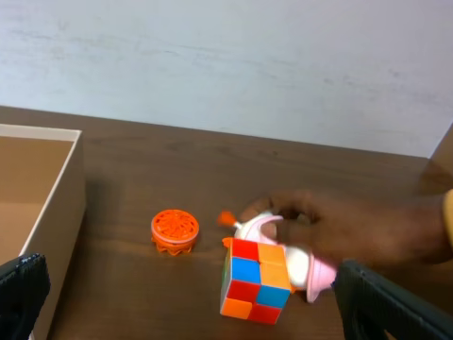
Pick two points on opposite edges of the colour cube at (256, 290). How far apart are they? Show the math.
True size ~ 6.6 cm
Edge pixels: (251, 320), (264, 243)
Size in pixels = sqrt((264 - 251)**2 + (320 - 243)**2) = 78 px
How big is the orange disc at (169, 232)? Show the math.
True size ~ 4.8 cm
Edge pixels: (152, 232), (197, 232)
Size in pixels = 197 - 152 = 45 px
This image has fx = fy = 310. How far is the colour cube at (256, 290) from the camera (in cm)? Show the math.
Distance from the camera = focal length * true size / size in pixels = 310 * 6.6 / 78 = 26.2 cm
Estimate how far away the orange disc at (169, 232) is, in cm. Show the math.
Distance from the camera = focal length * true size / size in pixels = 310 * 4.8 / 45 = 33.1 cm
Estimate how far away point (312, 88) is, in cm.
57.3
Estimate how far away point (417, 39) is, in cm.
53.1
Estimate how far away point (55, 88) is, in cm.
56.5
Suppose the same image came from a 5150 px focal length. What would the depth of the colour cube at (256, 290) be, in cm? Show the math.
Distance from the camera = focal length * true size / size in pixels = 5150 * 6.6 / 78 = 435.8 cm
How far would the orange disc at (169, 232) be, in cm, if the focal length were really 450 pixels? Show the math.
Distance from the camera = focal length * true size / size in pixels = 450 * 4.8 / 45 = 48.0 cm
